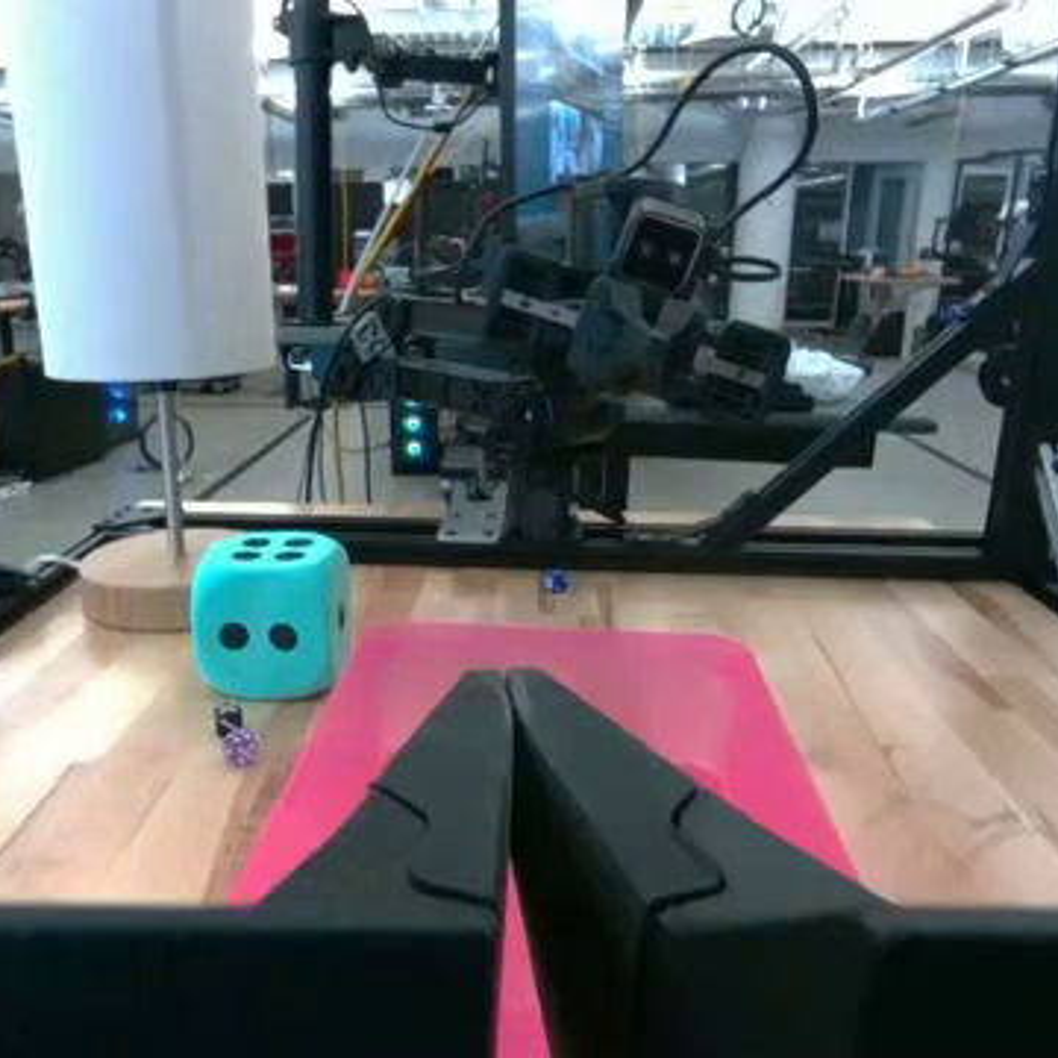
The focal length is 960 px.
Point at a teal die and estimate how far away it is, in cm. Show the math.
Location: (271, 598)
Endpoints: (271, 533), (271, 697)
Size in pixels = 697 − 533 = 164 px
True size ≈ 9.6 cm
Depth = focal length × true size ÷ size in pixels = 960 × 9.6 ÷ 164 = 56.2 cm
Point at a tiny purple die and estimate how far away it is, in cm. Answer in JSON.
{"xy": [239, 745], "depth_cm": 47.9}
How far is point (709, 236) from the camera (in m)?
0.601
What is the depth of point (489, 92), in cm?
133.7
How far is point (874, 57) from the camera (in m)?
4.614
